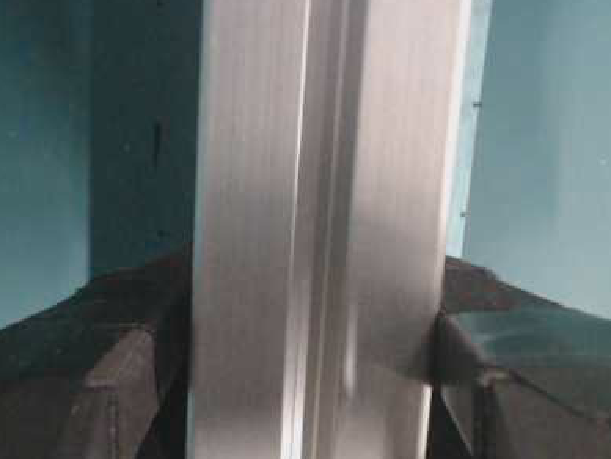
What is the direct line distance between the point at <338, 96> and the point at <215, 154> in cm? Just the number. 1.5
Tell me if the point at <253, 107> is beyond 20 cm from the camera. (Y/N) N.
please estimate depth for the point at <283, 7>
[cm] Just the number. 11.1
